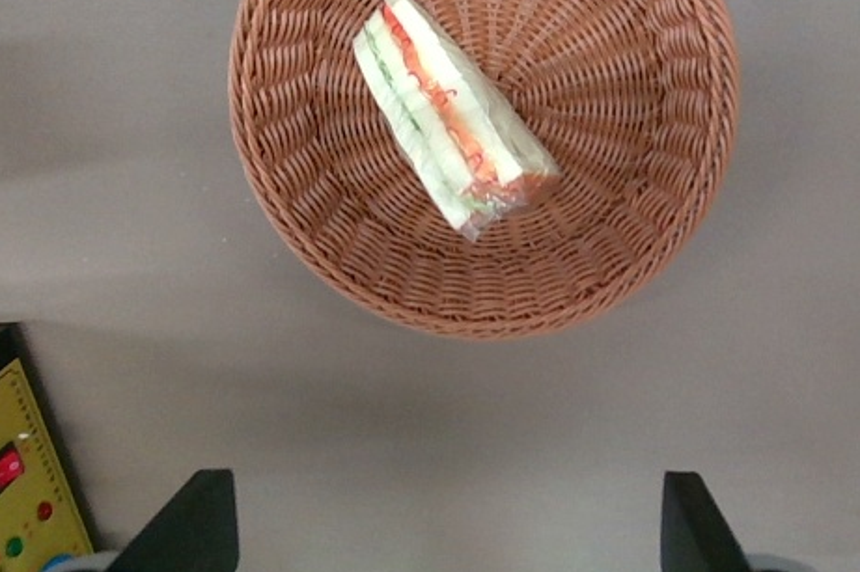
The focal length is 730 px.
Operator question: how far should I jog the arm left/right and up/down to center on the sandwich @ column 452, row 114? (in cm) -> 1.6 to the left, 8.6 up
The sandwich @ column 452, row 114: still ahead of the fingertips after they advance 10 centimetres in the direction they face? Return a boolean. -> true
